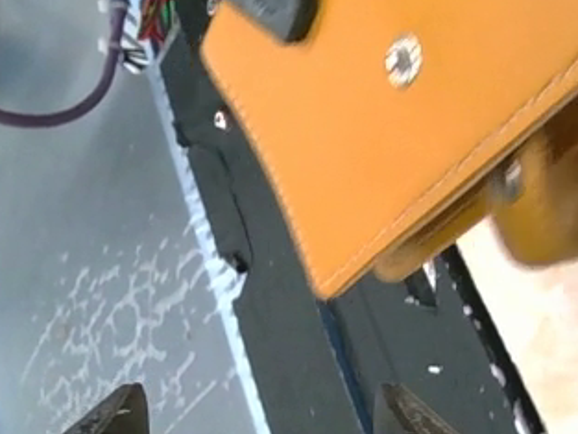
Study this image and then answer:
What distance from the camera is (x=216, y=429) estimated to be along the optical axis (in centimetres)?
36.6

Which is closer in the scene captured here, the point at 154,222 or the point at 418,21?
the point at 418,21

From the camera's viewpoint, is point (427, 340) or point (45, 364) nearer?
point (427, 340)

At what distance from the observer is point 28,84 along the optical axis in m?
0.627

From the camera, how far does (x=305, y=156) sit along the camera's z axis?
6.81 inches

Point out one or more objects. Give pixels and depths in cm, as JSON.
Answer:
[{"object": "holder", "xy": [460, 24], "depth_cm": 13.2}]

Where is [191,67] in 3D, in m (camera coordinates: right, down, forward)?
(-0.050, -0.076, 0.419)

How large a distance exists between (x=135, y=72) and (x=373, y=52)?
342 millimetres

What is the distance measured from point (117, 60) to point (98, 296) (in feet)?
0.463

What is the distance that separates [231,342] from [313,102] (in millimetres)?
214

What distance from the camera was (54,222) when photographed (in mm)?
554

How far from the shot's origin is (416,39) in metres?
0.141

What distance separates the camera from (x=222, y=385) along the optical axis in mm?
366

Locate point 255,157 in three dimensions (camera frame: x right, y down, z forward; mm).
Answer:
(-15, -26, 362)

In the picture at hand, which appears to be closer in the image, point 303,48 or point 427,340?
point 303,48

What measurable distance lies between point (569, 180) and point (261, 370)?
0.229m

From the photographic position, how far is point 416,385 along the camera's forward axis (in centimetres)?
27.6

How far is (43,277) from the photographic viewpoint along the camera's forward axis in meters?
0.563
